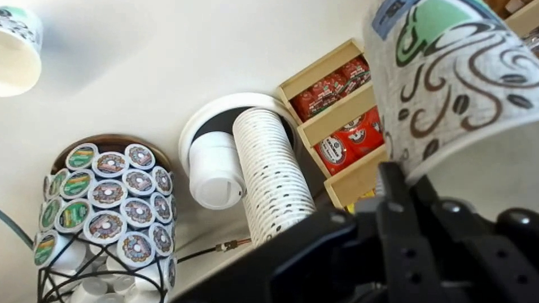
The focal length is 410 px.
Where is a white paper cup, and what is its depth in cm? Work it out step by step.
Position in the image: (455, 76)
Endpoints: (404, 173), (525, 45)
Size in the image = √((525 - 404)² + (173 - 45)²) = 176 px
True size ≈ 6.5 cm
Distance from the camera = focal length · true size / size in the image = 410 · 6.5 / 176 = 15.1 cm
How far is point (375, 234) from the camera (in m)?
0.121
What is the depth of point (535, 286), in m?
0.085
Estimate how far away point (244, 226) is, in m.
0.816
